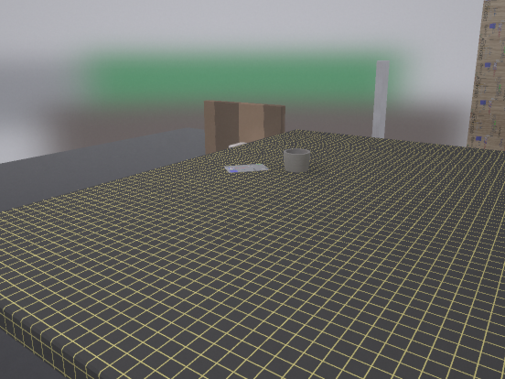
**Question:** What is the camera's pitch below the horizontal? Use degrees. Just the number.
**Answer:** 18

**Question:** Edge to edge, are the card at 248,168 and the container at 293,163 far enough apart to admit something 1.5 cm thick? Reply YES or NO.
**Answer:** YES

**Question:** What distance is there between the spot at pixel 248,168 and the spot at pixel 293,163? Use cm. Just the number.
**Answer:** 9.6

